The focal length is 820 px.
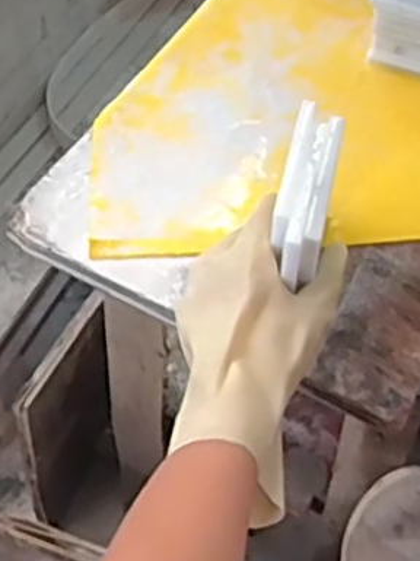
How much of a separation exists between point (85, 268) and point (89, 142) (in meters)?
0.115

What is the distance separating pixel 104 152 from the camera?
24.90 inches

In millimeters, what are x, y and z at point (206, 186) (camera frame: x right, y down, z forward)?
(-3, -72, 629)

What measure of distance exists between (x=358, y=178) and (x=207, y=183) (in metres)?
0.120

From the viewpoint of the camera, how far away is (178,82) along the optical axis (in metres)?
0.683

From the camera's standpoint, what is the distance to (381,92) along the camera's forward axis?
676mm

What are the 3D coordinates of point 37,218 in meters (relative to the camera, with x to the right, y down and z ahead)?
(-0.123, -0.045, 0.596)

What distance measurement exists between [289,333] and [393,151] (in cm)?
23.6

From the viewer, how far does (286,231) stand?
476mm

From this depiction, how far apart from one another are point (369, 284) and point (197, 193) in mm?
147

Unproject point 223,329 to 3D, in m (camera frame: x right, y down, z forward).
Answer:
(0.008, 0.027, 0.487)

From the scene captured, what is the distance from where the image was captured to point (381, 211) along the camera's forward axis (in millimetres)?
636

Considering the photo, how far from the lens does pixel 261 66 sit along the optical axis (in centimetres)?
70.2

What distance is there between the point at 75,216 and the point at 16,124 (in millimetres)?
852

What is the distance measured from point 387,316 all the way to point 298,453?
519 millimetres

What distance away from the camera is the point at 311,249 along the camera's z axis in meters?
0.482

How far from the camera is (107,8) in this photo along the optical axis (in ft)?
5.009

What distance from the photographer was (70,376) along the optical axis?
972mm
